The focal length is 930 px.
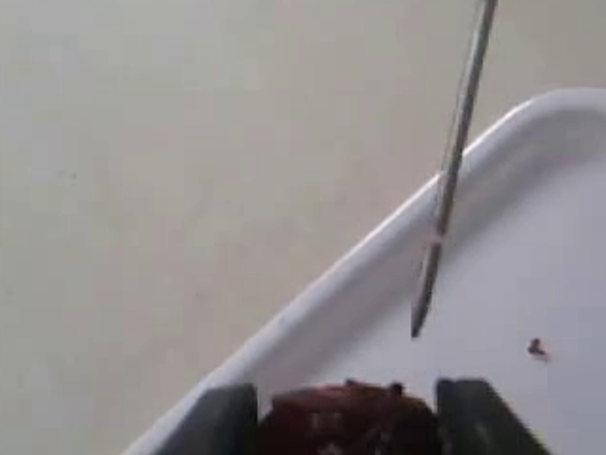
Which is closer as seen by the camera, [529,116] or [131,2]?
[529,116]

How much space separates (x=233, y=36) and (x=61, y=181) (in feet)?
0.25

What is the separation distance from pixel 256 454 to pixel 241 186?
0.19 meters

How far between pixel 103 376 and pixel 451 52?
0.15 metres

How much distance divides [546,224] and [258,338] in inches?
3.54

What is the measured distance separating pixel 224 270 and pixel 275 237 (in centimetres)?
1.9

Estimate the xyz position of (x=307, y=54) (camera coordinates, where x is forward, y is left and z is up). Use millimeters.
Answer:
(293, -2, 55)

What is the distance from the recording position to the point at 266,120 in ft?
0.97

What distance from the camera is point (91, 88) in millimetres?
318

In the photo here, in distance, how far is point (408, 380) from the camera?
266 mm

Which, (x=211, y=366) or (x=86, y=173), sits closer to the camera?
(x=211, y=366)

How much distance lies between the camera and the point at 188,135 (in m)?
0.30

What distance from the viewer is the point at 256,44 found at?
0.983ft

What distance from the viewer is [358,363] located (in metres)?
0.27

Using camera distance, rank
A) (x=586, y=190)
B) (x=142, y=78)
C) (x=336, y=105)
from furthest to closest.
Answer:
(x=142, y=78)
(x=336, y=105)
(x=586, y=190)

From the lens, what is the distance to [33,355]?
12.21 inches

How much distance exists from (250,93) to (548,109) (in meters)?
0.09

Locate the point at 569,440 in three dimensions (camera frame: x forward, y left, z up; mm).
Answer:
(249, -71, -57)

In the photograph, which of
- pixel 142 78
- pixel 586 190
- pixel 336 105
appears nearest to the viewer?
pixel 586 190

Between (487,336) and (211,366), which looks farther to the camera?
(211,366)

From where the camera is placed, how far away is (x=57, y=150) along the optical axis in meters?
0.32

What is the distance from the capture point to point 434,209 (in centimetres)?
26.0

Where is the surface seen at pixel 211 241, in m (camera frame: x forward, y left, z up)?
(0.295, 0.029, -0.004)
